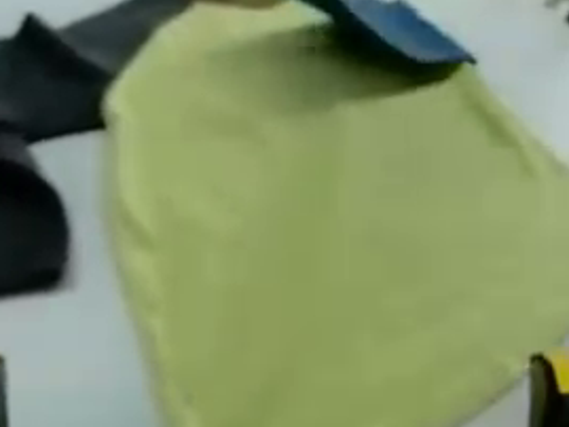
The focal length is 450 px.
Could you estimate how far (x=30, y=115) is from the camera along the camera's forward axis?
0.246 meters

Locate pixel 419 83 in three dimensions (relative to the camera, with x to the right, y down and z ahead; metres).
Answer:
(0.117, -0.109, 0.360)

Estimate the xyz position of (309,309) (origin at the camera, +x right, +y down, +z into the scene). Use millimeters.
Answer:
(12, 46, 213)

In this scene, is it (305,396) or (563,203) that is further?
(563,203)

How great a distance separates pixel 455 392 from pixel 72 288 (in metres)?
0.191

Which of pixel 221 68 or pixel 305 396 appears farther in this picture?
pixel 221 68

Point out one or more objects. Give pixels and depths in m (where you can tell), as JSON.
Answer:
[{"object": "yellow T-shirt", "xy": [343, 246], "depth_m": 0.241}, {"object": "blue sleeve", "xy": [364, 17]}, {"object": "dark grey sleeve", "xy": [3, 165], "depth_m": 0.219}]

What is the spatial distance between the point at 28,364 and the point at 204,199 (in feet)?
0.415

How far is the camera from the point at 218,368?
0.614ft

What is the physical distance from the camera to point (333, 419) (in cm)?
18.1

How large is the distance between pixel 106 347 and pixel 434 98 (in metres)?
0.306

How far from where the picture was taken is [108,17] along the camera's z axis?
0.342m

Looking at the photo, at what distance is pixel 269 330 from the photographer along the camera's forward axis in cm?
20.3

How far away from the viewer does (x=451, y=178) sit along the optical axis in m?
0.292

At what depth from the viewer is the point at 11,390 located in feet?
0.519

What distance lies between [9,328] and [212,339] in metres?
0.096

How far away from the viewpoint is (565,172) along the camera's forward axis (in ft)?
1.075

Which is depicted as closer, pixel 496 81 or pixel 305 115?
pixel 305 115
